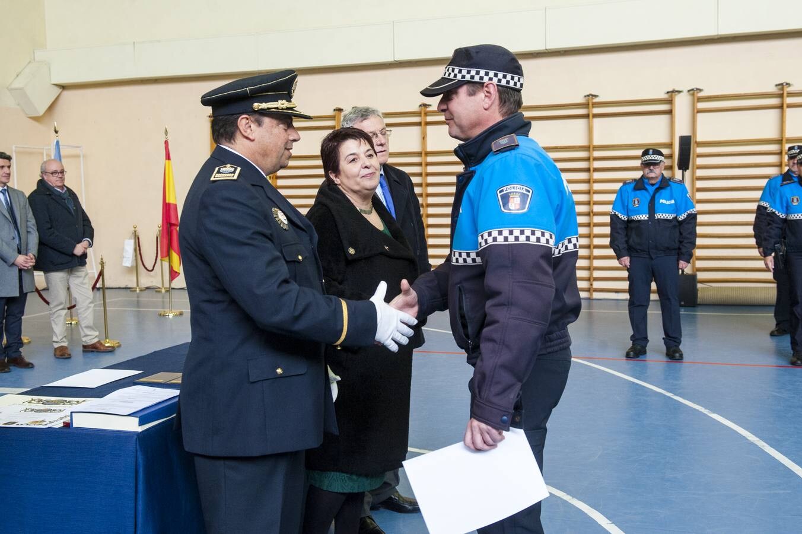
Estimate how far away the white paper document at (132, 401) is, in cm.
198.6
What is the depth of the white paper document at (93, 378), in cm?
236.9
